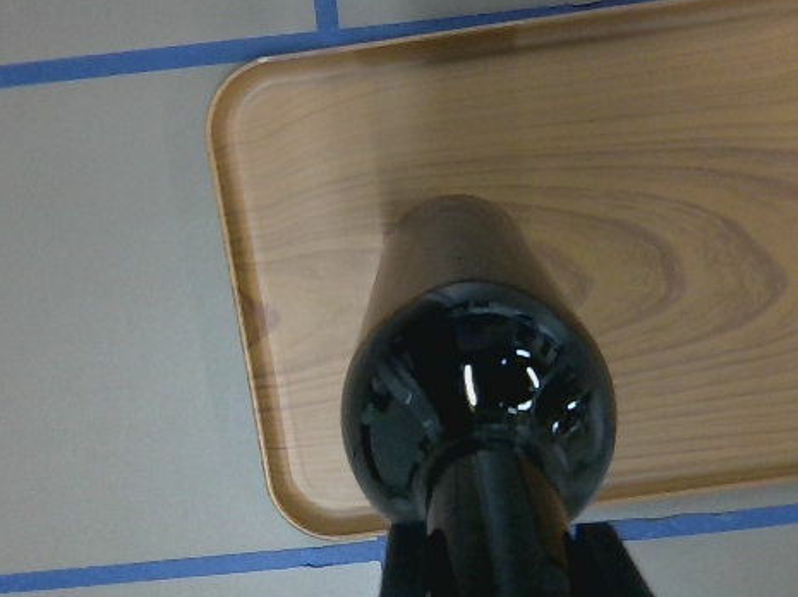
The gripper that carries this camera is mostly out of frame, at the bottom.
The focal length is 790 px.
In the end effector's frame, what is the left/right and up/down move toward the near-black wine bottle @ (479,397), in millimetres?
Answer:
left 4 mm; up 30 mm
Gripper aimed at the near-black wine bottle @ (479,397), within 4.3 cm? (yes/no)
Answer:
yes
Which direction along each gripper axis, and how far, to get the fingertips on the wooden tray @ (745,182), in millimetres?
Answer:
right 126 mm; up 84 mm; forward 210 mm
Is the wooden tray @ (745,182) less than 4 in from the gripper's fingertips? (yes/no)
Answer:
no
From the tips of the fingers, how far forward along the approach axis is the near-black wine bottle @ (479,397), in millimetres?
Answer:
24 mm
